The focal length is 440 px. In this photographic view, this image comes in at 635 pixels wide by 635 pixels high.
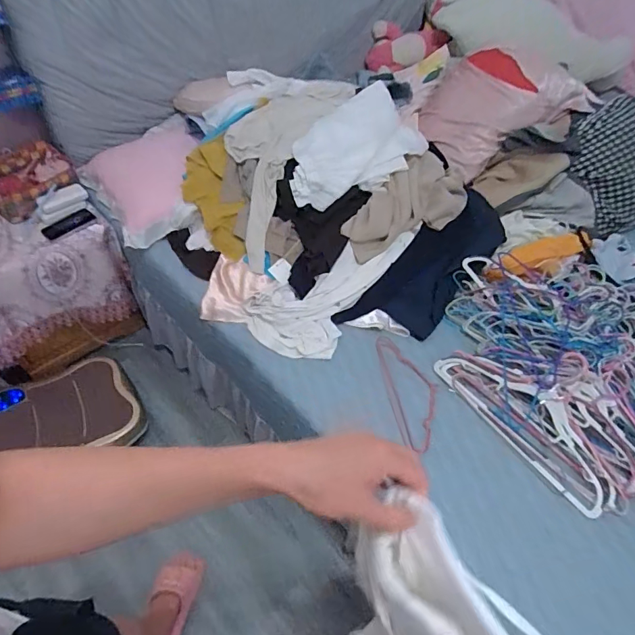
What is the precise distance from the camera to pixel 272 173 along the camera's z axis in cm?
121.4

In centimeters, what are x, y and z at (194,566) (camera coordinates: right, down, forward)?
(-32.9, 66.8, 117.4)

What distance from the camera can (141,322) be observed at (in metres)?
1.571

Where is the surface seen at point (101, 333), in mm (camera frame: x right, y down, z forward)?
(-754, 55, 1536)

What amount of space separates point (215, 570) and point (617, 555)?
0.937 meters

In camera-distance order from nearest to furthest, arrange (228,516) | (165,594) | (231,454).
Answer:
(231,454)
(165,594)
(228,516)

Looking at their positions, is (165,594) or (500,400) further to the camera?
(165,594)

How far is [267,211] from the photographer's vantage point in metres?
1.214

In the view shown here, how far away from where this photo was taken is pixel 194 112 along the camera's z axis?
1.397m

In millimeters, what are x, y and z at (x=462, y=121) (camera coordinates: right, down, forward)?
(357, -484, 1101)

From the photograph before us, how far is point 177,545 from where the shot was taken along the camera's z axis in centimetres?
119.8

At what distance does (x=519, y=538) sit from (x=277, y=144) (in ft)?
3.634

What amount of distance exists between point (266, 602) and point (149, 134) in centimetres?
148.4

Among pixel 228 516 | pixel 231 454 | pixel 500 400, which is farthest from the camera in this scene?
pixel 228 516

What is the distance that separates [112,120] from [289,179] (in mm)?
665

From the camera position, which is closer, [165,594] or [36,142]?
[165,594]

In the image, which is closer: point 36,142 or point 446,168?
point 446,168

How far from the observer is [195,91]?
1545 mm

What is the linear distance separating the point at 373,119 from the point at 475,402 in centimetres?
75.8

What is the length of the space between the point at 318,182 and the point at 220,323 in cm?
44.2

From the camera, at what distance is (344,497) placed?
326 mm

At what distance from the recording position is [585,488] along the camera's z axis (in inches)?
32.16

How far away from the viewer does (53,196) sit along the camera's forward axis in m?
1.290
